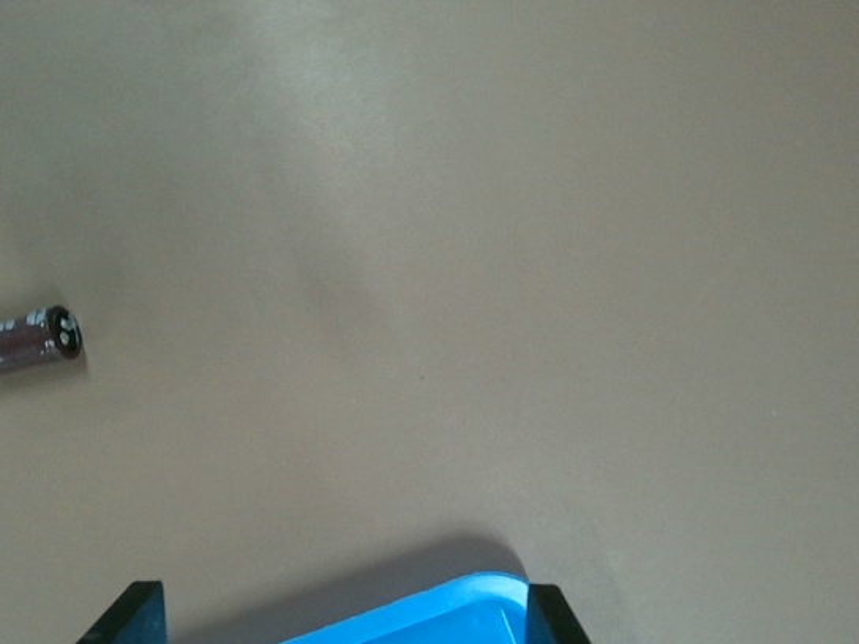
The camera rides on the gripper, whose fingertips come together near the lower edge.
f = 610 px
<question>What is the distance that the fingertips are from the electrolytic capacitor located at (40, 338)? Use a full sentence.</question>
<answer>The electrolytic capacitor located at (40, 338) lies roughly 232 mm from the fingertips.</answer>
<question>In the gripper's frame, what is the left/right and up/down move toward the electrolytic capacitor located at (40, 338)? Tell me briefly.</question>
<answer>You'd move 163 mm left and 73 mm up.</answer>
